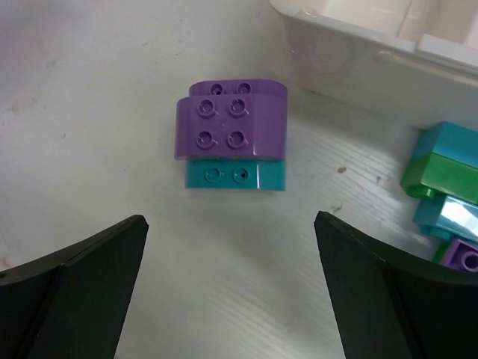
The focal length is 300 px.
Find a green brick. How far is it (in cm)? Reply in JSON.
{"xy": [432, 175], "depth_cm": 16.4}
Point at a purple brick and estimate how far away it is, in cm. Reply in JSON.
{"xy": [226, 125], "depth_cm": 14.8}
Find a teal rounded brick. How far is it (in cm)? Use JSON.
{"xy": [256, 175], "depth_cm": 16.3}
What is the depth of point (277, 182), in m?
0.169
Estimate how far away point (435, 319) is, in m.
0.059
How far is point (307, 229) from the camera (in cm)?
20.3
